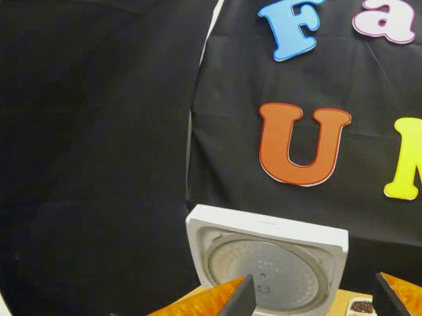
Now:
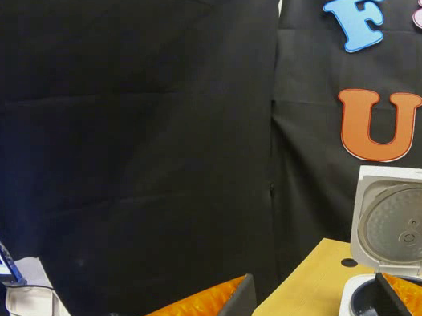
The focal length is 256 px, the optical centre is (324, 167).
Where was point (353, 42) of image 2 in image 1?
[283, 49]
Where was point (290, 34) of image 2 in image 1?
[221, 42]
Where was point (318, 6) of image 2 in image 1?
[254, 11]
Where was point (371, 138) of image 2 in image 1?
[290, 158]
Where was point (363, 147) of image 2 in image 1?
[281, 167]
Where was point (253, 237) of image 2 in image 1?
[171, 252]
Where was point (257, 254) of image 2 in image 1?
[176, 265]
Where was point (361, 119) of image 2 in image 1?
[281, 137]
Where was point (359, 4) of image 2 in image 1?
[296, 7]
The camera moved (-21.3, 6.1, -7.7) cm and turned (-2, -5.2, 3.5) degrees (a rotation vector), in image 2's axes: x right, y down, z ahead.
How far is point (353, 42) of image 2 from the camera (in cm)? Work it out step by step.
Match in image 1: (283, 49)
Lens distortion: too large to triangulate
Depth ≈ 88.9 cm
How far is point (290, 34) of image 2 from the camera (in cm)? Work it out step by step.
Match in image 1: (221, 42)
Lens distortion: too large to triangulate
Depth ≈ 92.2 cm
